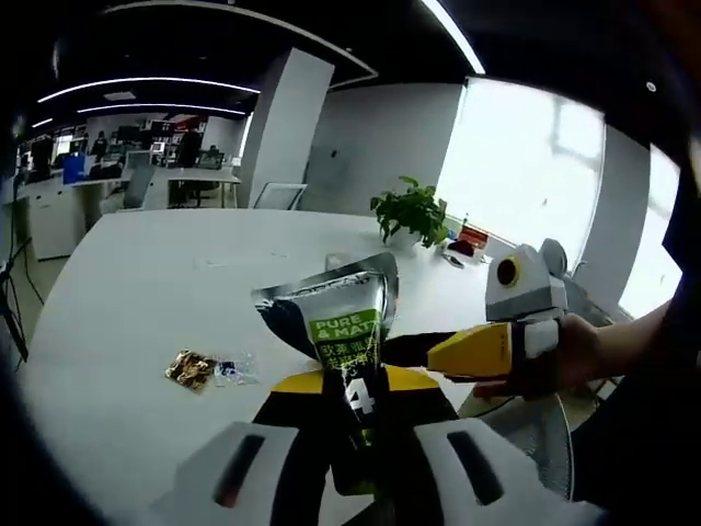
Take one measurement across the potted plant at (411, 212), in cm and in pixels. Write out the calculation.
Physical span ≈ 33.9 cm
Endpoints: (376, 212), (445, 212)
Apparent span = 445 − 376 = 69 px
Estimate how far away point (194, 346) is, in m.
0.279
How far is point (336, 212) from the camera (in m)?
3.461
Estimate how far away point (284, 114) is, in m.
2.375
